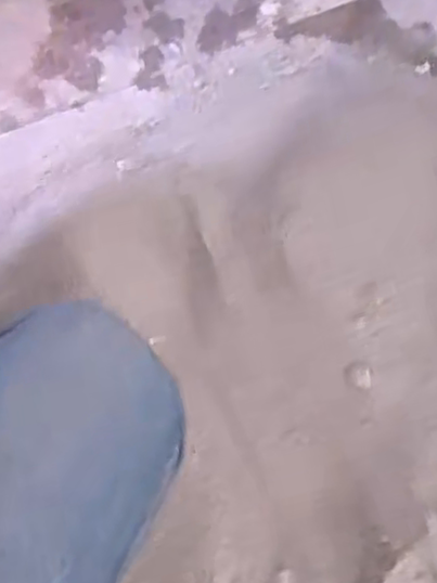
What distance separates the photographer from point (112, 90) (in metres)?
0.835

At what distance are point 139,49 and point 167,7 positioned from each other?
7.4 cm

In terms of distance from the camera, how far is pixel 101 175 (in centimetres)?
76.2

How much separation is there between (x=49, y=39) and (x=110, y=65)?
0.082m

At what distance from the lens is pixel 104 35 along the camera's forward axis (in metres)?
0.853

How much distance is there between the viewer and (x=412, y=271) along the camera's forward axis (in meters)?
0.733

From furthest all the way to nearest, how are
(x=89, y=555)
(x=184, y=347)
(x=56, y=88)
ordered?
(x=56, y=88) → (x=184, y=347) → (x=89, y=555)

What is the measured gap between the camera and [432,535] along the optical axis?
64.3cm

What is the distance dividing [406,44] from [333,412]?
45.6 centimetres

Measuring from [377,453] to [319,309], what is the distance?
134 millimetres

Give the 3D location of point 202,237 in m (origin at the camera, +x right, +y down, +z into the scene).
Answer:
(-0.017, -0.052, 0.707)

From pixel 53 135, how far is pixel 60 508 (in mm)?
508

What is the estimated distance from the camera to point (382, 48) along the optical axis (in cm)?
85.9

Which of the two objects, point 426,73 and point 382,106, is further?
point 426,73

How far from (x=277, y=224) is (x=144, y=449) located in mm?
333

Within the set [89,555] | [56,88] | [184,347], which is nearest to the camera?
[89,555]

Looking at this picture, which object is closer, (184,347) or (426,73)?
(184,347)

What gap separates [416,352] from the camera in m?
0.717

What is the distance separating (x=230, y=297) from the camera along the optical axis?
71.3 centimetres

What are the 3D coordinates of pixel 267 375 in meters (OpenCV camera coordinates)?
(0.043, 0.075, 0.706)

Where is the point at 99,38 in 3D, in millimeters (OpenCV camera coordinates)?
(-141, -300, 851)

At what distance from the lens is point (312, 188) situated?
0.715 metres
